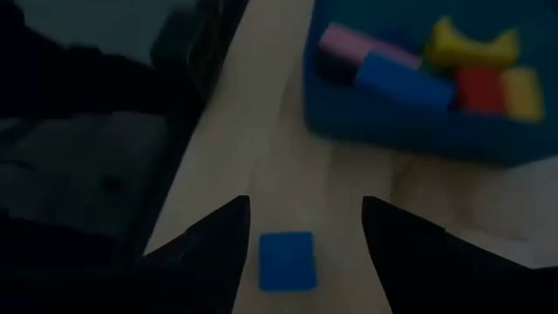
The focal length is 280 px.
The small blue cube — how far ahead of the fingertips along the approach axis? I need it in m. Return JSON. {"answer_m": 0.026}
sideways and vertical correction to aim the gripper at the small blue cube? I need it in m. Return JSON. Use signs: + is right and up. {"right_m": -0.007, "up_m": -0.048}
